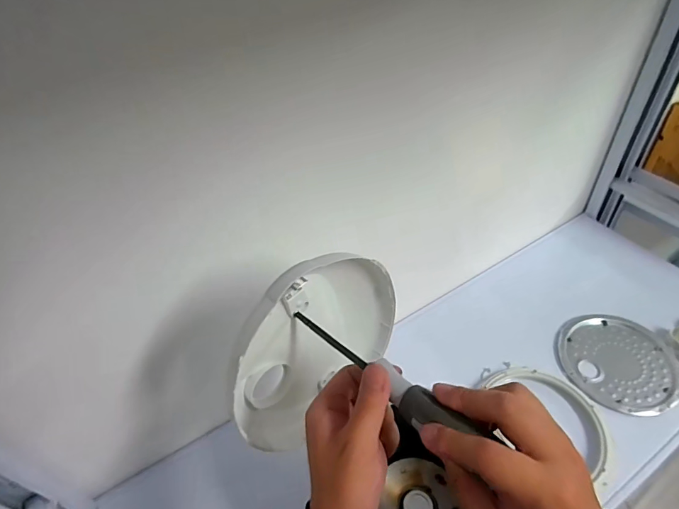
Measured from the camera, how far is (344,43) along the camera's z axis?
77.0cm

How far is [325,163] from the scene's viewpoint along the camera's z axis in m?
0.84

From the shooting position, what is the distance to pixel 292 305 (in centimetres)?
37.8

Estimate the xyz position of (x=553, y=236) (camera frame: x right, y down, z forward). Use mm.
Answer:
(509, -44, 965)

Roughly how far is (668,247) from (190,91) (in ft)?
3.67

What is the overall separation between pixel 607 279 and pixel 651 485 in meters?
1.16

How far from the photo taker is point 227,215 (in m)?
0.79

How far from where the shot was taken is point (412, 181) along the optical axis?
0.82 metres

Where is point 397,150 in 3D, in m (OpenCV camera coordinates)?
(0.118, -0.209, 0.819)

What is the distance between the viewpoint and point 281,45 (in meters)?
0.77

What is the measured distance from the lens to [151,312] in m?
0.68

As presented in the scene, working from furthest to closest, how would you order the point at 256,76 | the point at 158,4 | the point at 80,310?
the point at 256,76, the point at 158,4, the point at 80,310

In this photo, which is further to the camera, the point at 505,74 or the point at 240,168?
the point at 240,168

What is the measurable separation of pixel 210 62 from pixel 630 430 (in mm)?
924

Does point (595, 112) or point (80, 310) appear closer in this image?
point (80, 310)

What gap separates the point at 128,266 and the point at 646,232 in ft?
3.77

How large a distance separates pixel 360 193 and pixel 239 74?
320 mm

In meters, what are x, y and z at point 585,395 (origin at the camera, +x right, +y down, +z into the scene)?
(0.395, 0.226, 0.658)

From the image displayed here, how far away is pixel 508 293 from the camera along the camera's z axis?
2.957ft

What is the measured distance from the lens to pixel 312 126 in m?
0.83

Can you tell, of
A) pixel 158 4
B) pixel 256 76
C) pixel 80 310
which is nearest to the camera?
pixel 80 310

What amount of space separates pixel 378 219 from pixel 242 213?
0.27m
